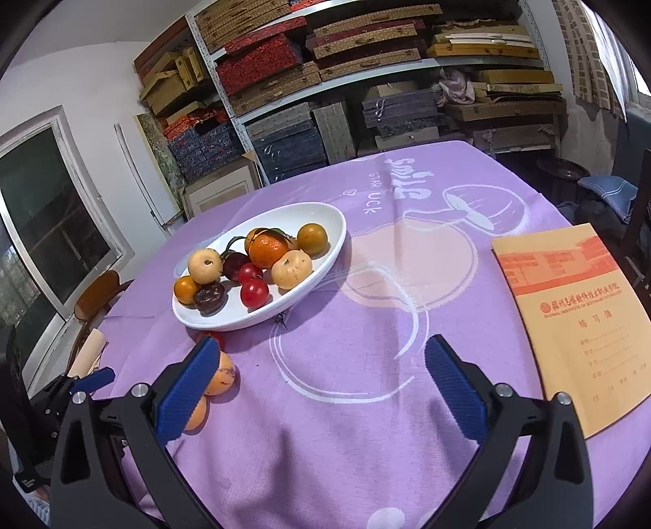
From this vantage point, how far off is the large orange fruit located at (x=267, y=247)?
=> Roughly 27 cm
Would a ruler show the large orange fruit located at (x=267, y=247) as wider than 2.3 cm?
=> Yes
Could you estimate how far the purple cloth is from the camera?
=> Roughly 15 cm
